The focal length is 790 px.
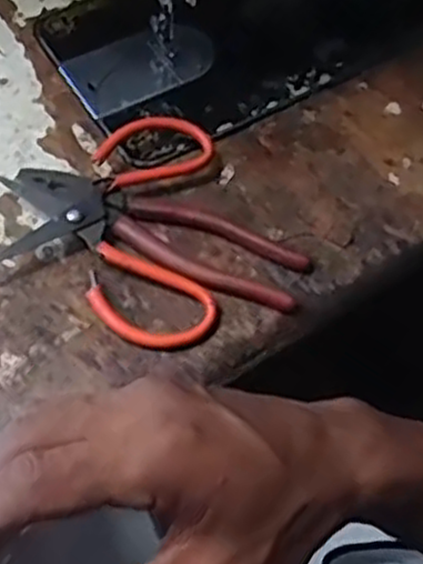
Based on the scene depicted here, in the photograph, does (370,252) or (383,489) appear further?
(370,252)

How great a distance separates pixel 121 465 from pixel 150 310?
218 mm

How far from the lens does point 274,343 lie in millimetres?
493

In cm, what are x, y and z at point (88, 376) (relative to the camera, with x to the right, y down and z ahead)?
(-7.1, 5.3, 46.6)

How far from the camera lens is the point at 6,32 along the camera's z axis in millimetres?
598

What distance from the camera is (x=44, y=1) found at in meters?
0.619

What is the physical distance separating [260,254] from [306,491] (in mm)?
233

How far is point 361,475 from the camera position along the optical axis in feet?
1.037

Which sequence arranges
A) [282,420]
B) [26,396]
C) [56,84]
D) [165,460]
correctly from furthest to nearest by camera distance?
1. [56,84]
2. [26,396]
3. [282,420]
4. [165,460]

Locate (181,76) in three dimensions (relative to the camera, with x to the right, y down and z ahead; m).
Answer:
(-0.023, -0.158, 0.590)

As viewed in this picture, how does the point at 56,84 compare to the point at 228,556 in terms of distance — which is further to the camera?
the point at 56,84

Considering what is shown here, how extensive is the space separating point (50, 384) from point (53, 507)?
19.8cm

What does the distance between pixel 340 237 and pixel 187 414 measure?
0.263 metres

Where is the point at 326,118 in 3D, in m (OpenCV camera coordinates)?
(0.087, -0.123, 0.580)

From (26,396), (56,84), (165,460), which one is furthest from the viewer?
(56,84)

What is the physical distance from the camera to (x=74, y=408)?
0.298 metres

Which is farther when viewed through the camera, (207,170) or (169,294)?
(207,170)

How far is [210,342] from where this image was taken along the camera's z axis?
1.576ft

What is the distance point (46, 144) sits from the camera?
54.8 centimetres

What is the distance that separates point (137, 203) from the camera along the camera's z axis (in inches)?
20.25

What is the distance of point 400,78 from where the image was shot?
59.3 cm

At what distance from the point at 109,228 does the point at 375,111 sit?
227mm

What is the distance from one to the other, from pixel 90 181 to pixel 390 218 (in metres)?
0.202
